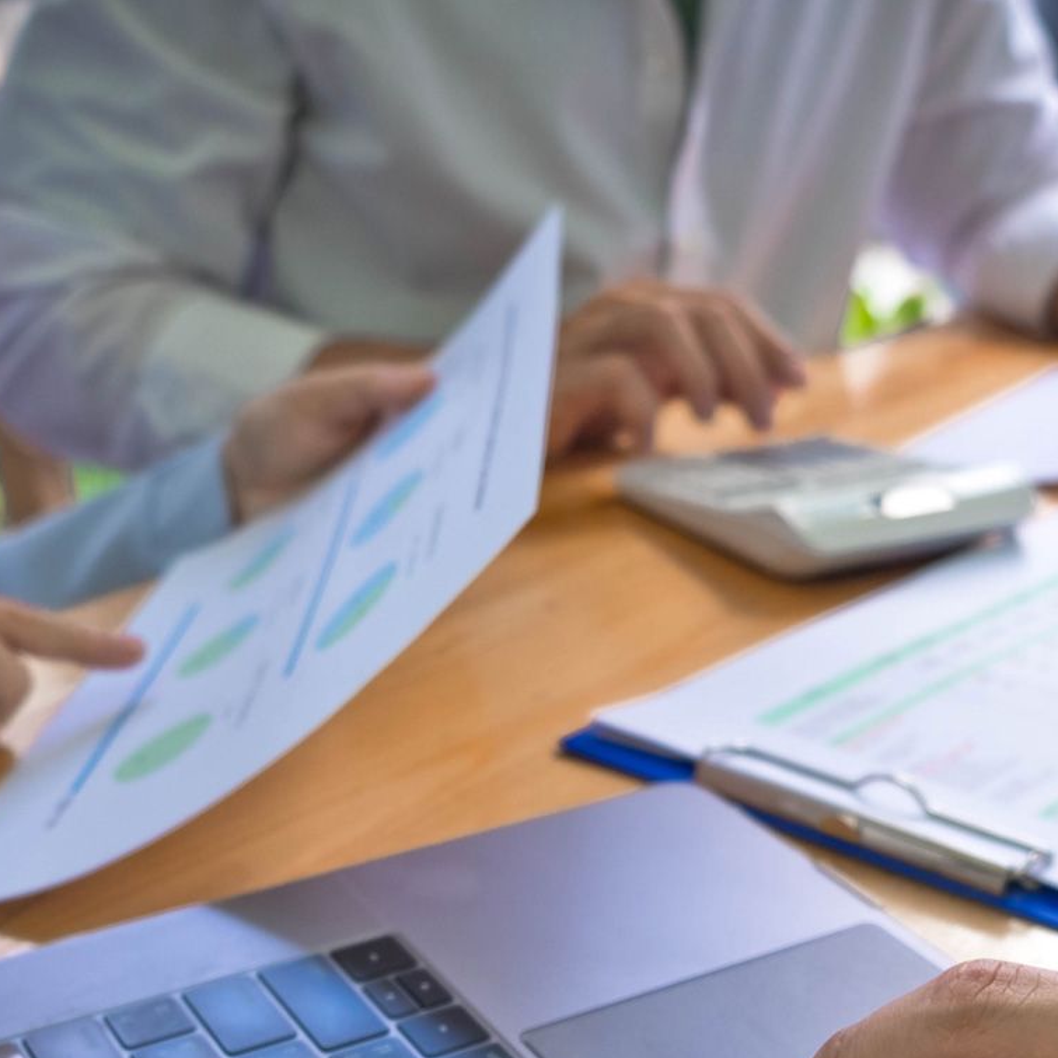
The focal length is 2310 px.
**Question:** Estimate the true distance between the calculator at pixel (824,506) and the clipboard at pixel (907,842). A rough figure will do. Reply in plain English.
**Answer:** The estimated distance from the clipboard at pixel (907,842) to the calculator at pixel (824,506) is 0.24 meters.

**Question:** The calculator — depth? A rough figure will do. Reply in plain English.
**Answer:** The calculator appears at a camera distance of 0.86 meters.

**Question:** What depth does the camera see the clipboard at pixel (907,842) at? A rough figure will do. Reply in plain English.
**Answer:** From the viewpoint of this photo, the clipboard at pixel (907,842) is 0.65 meters away.

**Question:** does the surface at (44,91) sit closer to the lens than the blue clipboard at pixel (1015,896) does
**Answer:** Nope

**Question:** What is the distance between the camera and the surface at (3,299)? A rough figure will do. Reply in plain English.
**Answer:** The range from the camera to the surface at (3,299) is 1.10 meters.

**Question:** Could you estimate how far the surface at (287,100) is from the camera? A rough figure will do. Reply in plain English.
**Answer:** The depth of the surface at (287,100) is 1.16 meters.

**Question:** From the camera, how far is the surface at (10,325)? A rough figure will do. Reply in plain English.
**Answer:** In camera coordinates, the surface at (10,325) has a depth of 1.10 meters.

